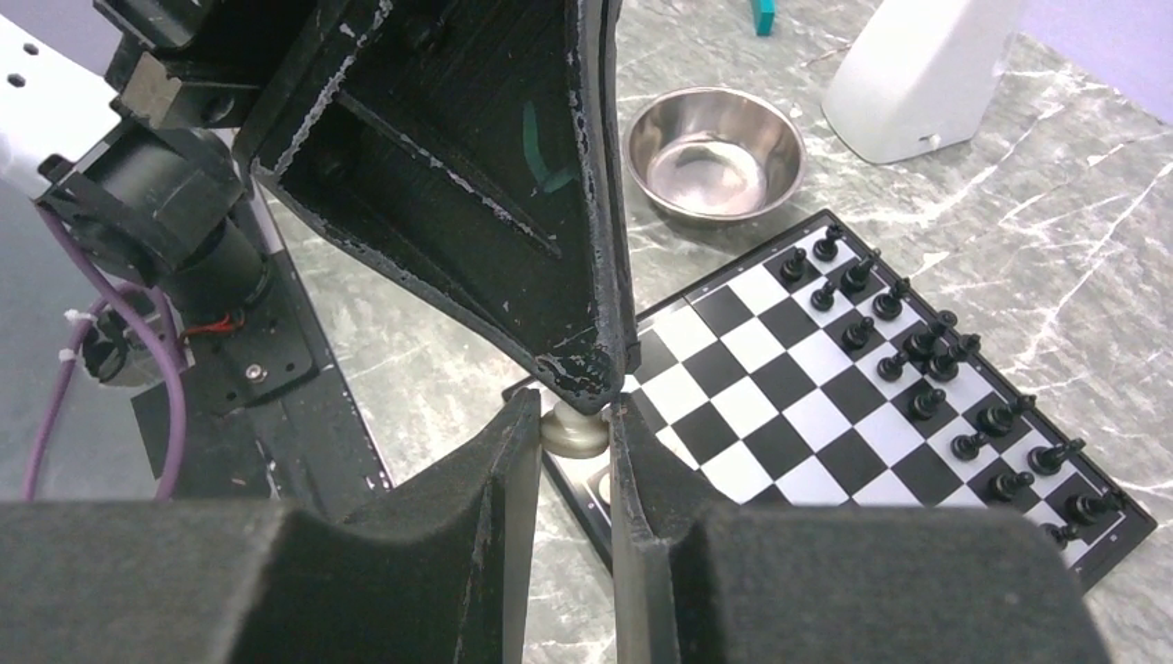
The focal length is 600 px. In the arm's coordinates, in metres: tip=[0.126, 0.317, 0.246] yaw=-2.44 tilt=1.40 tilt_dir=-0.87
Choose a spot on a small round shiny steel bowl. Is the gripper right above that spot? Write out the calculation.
Small round shiny steel bowl: at (714, 144)
Going straight down, the gripper lands at: (574, 404)
Gap right in the picture ~ 0.098 m
Gap up in the picture ~ 0.331 m
Picture right, in the arm's axes = (cos(yaw), sin(yaw)) = (cos(-2.44), sin(-2.44)) = (-0.764, -0.645)
Picture up, in the arm's axes = (-sin(yaw), cos(yaw)) = (0.645, -0.764)
Move = gap right * picture right + gap up * picture up = 0.098 * (-0.764, -0.645) + 0.331 * (0.645, -0.764) = (0.139, -0.316) m
New position = tip + move = (0.126, 0.317) + (0.139, -0.316) = (0.265, 0.001) m
Distance to move = sqrt(0.139**2 + (-0.316)**2) = 0.345 m
Lined up (within 0.02 m)? 0.345 >= 0.02, so no
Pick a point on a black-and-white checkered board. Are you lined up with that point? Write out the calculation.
Black-and-white checkered board: at (771, 407)
Going straight down, the gripper lands at: (574, 404)
Gap right in the picture ~ 0.110 m
Gap up in the picture ~ 0.092 m
Picture right, in the arm's axes = (cos(yaw), sin(yaw)) = (cos(-2.44), sin(-2.44)) = (-0.764, -0.645)
Picture up, in the arm's axes = (-sin(yaw), cos(yaw)) = (0.645, -0.764)
Move = gap right * picture right + gap up * picture up = 0.110 * (-0.764, -0.645) + 0.092 * (0.645, -0.764) = (-0.025, -0.141) m
New position = tip + move = (0.126, 0.317) + (-0.025, -0.141) = (0.101, 0.176) m
Distance to move = sqrt((-0.025)**2 + (-0.141)**2) = 0.143 m
Lined up (within 0.02 m)? 0.143 >= 0.02, so no
